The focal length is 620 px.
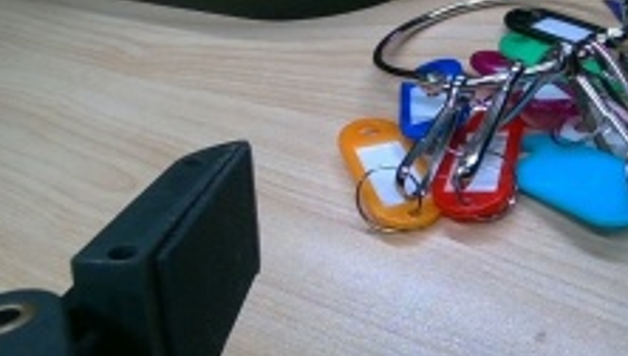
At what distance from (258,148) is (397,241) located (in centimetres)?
6.4

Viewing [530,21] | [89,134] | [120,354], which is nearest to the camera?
[120,354]

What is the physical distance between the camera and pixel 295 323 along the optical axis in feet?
0.506

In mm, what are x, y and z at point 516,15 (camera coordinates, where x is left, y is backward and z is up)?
(-73, -214, 60)

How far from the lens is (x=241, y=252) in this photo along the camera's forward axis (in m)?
0.097

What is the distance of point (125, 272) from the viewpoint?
0.069m

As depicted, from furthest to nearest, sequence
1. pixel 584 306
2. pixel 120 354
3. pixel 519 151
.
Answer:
pixel 519 151 → pixel 584 306 → pixel 120 354

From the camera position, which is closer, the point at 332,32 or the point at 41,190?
the point at 41,190

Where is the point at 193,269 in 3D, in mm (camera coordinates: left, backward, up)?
(14, -79, -11)

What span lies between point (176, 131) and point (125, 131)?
0.067 feet

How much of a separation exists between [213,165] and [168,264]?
24mm

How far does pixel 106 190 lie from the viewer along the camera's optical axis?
8.28 inches

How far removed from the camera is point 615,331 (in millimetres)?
128

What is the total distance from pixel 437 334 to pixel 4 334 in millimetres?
97

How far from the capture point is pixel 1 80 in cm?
28.2

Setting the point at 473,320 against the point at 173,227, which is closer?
the point at 173,227

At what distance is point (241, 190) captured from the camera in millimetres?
98

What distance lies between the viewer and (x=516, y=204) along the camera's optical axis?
0.525ft

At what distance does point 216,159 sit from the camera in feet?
0.309

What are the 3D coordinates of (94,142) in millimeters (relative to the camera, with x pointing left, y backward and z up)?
(75, -232, 13)

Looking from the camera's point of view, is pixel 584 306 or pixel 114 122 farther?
pixel 114 122

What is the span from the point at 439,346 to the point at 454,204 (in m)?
0.037

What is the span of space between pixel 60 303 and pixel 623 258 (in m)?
0.123
